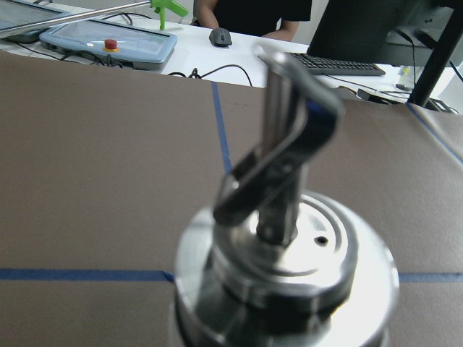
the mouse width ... 7 cm
